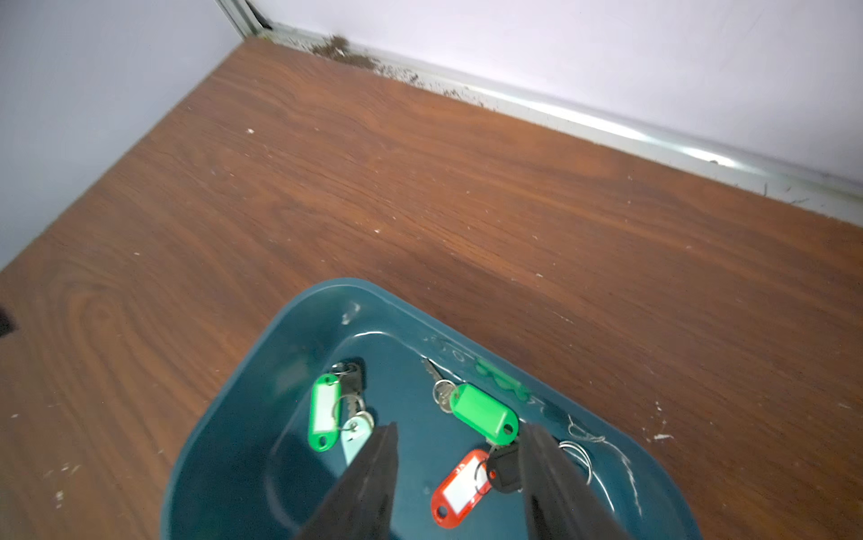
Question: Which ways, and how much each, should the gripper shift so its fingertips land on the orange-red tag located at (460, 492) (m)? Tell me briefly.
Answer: Shift 0.009 m right, 0.115 m down and 0.051 m forward.

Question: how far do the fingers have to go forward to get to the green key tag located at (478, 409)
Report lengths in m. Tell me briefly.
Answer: 0.084 m.

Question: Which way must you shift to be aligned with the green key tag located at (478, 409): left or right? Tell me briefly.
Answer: The answer is right.

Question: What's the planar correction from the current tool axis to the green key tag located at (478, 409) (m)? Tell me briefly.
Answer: Go 0.022 m right and 0.084 m down.

